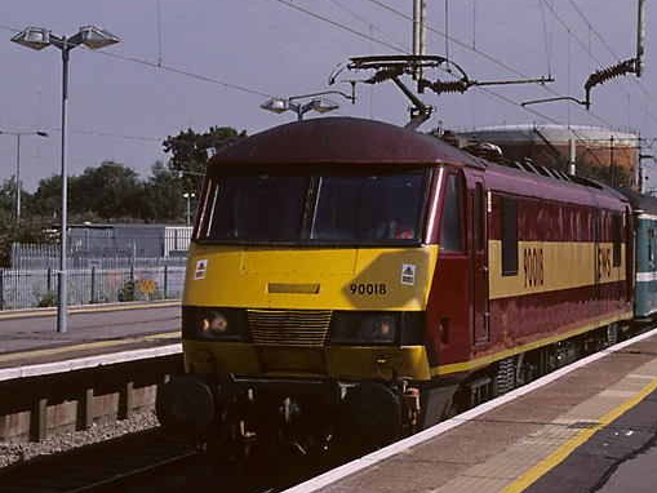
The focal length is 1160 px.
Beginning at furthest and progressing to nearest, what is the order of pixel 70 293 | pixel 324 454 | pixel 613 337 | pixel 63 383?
pixel 70 293
pixel 613 337
pixel 63 383
pixel 324 454

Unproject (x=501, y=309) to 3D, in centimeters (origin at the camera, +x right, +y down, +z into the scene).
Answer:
(198, 72, 1322)

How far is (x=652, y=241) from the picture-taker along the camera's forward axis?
1027 inches

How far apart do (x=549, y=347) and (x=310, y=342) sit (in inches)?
280

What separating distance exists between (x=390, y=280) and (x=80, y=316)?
2092 centimetres

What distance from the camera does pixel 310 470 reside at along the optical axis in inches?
501

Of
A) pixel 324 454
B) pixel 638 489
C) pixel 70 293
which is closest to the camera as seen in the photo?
pixel 638 489

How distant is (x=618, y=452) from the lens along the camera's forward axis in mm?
10085

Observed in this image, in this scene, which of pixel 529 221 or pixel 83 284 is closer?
pixel 529 221

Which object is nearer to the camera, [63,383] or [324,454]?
[324,454]

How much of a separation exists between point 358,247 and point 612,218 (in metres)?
11.1

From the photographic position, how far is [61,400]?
1719cm

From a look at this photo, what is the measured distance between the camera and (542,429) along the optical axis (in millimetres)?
11208

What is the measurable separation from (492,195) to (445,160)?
4.83ft

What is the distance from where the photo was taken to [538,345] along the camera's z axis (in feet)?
50.1

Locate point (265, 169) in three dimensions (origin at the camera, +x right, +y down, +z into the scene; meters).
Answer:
(-0.64, -0.78, 11.84)

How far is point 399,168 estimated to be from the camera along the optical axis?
11520 mm

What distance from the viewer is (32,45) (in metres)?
25.8

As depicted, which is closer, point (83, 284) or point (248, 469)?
point (248, 469)

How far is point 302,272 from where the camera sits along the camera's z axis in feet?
36.1

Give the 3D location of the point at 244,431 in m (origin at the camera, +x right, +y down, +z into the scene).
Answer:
(-0.81, 1.80, 11.30)

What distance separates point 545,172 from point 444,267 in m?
6.31

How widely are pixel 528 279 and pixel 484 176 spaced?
2.25 m
